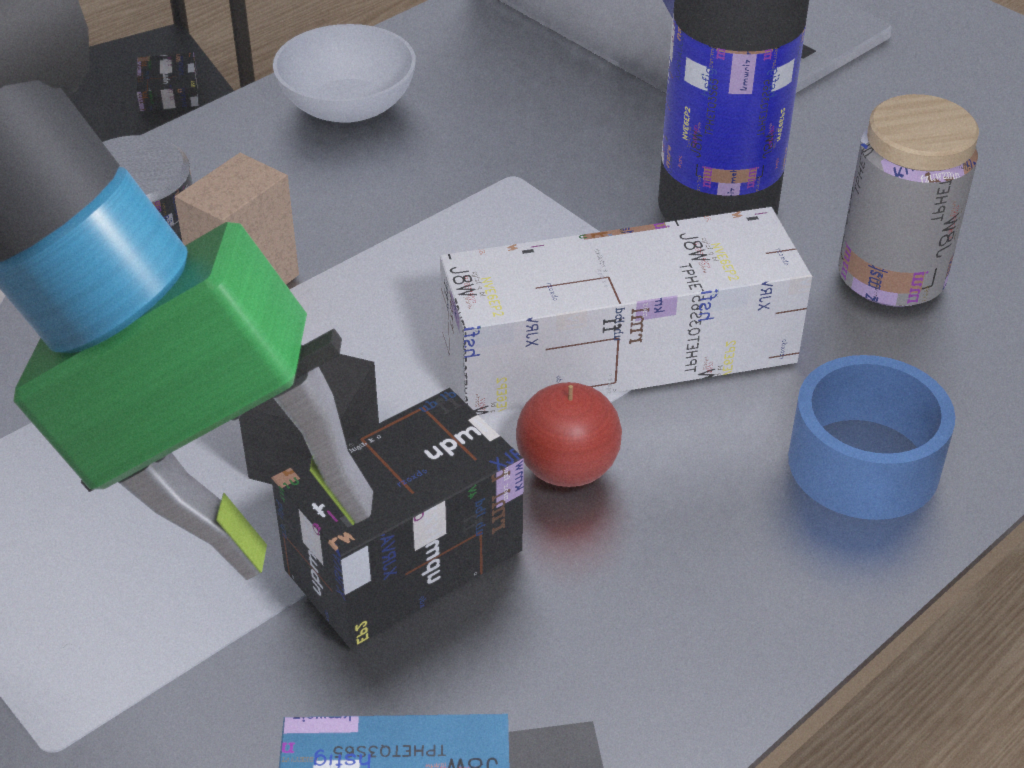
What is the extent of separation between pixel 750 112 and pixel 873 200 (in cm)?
10.2

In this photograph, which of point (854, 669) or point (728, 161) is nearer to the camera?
point (854, 669)

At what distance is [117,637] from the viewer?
0.876m

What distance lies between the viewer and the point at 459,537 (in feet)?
2.867

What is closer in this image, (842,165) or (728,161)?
(728,161)

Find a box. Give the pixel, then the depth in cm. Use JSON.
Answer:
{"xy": [413, 522], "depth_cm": 83.9}

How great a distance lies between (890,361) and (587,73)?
0.434 m

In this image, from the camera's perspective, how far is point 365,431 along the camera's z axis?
0.882 meters

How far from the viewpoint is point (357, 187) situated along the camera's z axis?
1.180m

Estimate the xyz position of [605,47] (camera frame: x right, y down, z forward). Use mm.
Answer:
(75, -270, 1281)

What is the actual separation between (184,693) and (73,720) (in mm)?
58

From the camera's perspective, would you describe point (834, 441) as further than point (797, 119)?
No

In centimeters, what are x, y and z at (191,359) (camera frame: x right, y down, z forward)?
(-11.1, -0.8, 55.2)

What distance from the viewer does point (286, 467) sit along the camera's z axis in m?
0.944

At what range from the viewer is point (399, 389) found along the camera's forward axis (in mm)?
1021

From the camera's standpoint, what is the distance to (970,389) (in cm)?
102.5

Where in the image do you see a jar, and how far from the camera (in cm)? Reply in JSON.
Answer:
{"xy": [908, 199], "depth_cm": 101.6}

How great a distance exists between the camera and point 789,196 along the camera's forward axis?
117.4 cm

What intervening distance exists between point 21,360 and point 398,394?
0.821 feet
